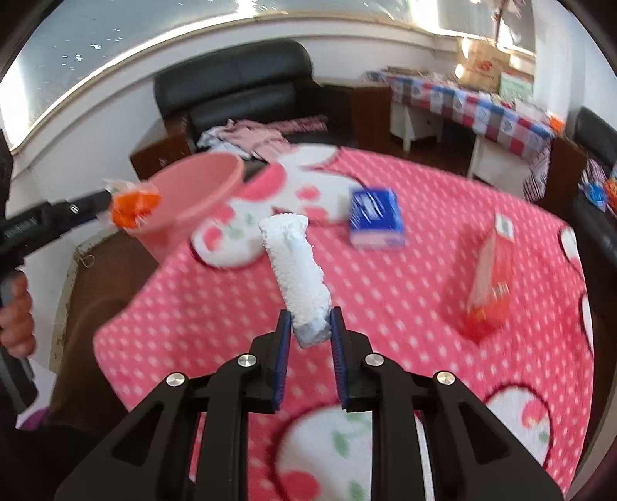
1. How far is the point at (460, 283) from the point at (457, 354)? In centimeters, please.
Best guess: 7.4 centimeters.
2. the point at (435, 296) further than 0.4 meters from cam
No.
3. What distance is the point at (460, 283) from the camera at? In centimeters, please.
19.8 centimeters.
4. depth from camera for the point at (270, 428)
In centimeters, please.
Estimated at 13.3 centimeters.
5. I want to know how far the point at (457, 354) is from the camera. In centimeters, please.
Its depth is about 15.5 centimeters.
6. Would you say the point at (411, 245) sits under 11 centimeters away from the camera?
No.
